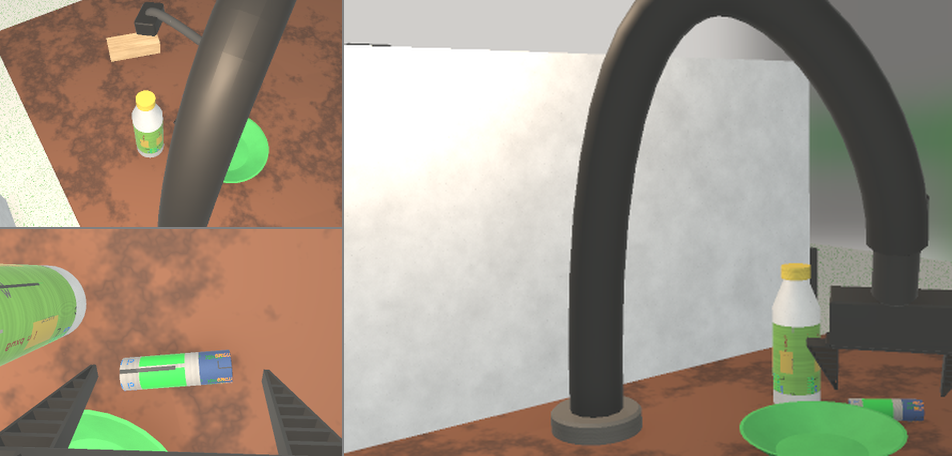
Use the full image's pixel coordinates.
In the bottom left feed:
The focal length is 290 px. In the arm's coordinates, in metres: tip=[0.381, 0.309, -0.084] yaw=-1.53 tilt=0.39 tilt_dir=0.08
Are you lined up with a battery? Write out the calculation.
Battery: at (176, 370)
Spot straight below the gripper: (180, 367)
Gap right in the picture ≈ -0.003 m
Gap up in the picture ≈ -0.002 m
Picture right, in the arm's axes = (cos(yaw), sin(yaw)) = (cos(-1.53), sin(-1.53)) = (0.041, -0.999)
Picture up, in the arm's axes = (-sin(yaw), cos(yaw)) = (0.999, 0.041)
Move = gap right * picture right + gap up * picture up = -0.003 * (0.041, -0.999) + (-0.002) * (0.999, 0.041) = (-0.002, 0.003) m
Target = tip + move = (0.381, 0.309) + (-0.002, 0.003) = (0.379, 0.312) m
Length of the move = sqrt((-0.002)^2 + 0.003^2) = 0.004 m
Lined up (within 0.02 m)? 0.004 < 0.02, so yes
